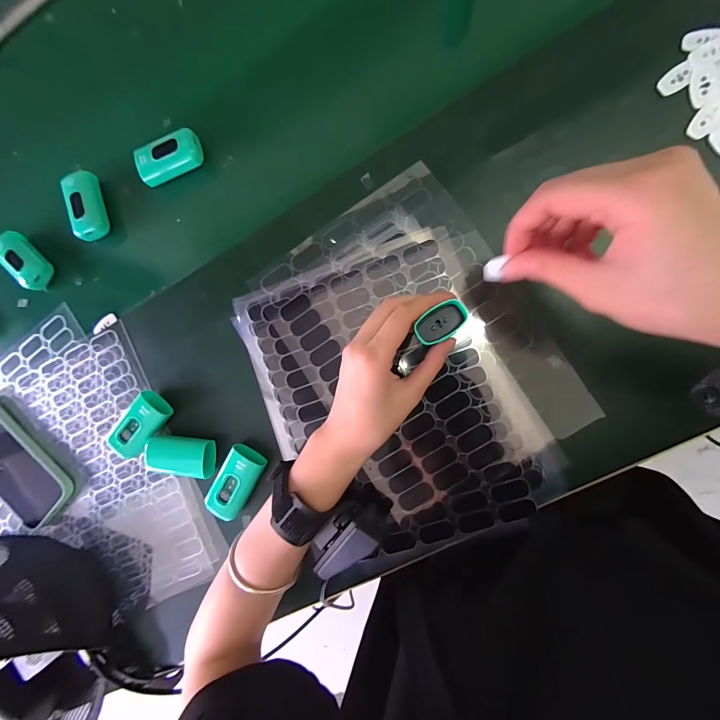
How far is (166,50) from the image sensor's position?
1.217ft

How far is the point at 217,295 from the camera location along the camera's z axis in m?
0.332

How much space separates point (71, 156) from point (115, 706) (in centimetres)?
180.8

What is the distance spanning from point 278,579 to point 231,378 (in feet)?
0.608

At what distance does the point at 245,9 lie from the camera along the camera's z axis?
38.4cm

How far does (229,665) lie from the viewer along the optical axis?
0.858ft

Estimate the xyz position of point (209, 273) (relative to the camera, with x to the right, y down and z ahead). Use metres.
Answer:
(-0.150, -0.087, 0.333)

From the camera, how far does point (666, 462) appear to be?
92.1 cm

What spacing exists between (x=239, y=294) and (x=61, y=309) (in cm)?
20.2

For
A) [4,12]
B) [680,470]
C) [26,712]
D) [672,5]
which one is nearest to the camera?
[672,5]

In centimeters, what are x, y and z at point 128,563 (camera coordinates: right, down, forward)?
(-24.4, 21.5, 35.2)

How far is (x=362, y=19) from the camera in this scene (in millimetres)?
418

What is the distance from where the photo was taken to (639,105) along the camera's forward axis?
0.273 metres

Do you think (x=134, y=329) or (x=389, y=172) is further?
(x=134, y=329)

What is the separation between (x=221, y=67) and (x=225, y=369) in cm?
37.0

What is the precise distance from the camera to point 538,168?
0.281 metres

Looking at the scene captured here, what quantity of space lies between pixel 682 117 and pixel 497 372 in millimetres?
248

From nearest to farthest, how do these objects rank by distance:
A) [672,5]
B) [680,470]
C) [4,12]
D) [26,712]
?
[672,5] → [26,712] → [4,12] → [680,470]

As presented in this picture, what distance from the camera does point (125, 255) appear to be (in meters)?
0.404

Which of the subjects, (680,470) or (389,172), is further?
(680,470)

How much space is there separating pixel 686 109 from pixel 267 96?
1.464ft

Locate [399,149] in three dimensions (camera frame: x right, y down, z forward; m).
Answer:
(0.035, -0.189, 0.300)
